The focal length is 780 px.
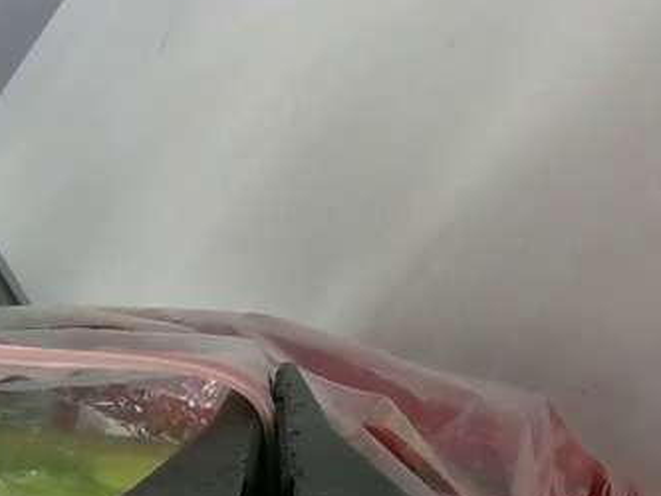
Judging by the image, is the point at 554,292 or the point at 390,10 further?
the point at 390,10

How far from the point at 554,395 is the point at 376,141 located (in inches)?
6.87

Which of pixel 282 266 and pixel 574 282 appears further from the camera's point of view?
pixel 282 266

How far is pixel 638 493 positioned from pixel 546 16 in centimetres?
24.0

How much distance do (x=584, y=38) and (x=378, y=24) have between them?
0.122 m

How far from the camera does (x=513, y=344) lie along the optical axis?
38.6 cm

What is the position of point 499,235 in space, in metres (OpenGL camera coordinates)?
(0.085, 0.006, -0.404)

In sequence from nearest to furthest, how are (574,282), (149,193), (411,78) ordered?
1. (574,282)
2. (411,78)
3. (149,193)

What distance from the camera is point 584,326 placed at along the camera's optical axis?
0.372m

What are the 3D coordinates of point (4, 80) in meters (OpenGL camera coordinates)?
(-0.297, 0.153, -0.703)

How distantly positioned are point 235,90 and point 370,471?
0.444 m

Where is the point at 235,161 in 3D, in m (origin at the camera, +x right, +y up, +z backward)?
(-0.062, 0.055, -0.505)

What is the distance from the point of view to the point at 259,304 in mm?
469

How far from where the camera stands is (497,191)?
16.14 inches

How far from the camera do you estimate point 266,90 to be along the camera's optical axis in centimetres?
50.5

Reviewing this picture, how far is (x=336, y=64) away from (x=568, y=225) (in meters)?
0.177

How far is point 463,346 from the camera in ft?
1.309

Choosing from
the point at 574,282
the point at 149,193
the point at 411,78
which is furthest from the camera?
the point at 149,193

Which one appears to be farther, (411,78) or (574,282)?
(411,78)

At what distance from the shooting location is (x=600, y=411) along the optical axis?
35.8 cm

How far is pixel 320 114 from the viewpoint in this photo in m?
0.479

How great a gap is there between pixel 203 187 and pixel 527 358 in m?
0.241

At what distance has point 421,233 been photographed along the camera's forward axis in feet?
1.398
